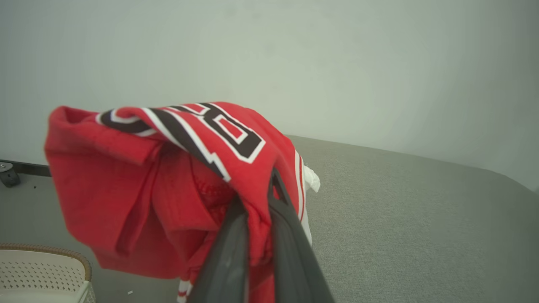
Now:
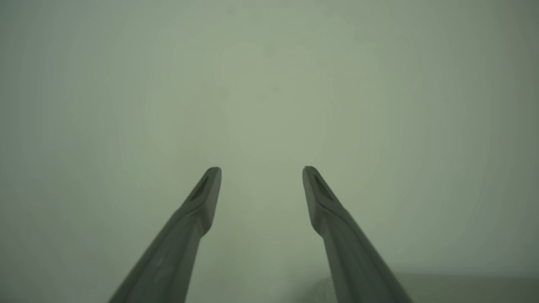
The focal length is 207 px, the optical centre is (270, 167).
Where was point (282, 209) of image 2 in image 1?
[223, 88]
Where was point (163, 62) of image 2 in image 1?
out of view
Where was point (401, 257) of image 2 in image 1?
[302, 131]
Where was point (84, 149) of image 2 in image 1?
[64, 25]
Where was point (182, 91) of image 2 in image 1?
out of view
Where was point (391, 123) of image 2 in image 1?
[303, 27]
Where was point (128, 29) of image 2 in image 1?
out of view
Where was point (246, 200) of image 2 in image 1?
[196, 78]
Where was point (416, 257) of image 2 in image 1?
[311, 132]
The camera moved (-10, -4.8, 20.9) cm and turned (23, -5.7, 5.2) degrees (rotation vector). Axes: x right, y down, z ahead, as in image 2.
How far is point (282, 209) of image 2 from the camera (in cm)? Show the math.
Same point in image 1: (223, 88)
Lens distortion: small
With the camera's turn undone = (223, 88) rotated by (-23, 5.7, -5.2) degrees = (244, 178)
Shift in x = 244 - 282 = -38 px
Pixels from centre = 244 - 270 = -26 px
Depth = (focal length × move right - pixels from centre × move ahead) / shift = (207 × (-10) - (-26) × 20.9) / (-38) = (-2070 - (-543.4)) / (-38) = -1526.6 / (-38) = 40.2 cm
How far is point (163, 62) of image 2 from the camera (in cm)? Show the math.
Same point in image 1: out of view, so can't triangulate
Estimated depth ≈ 35.4 cm
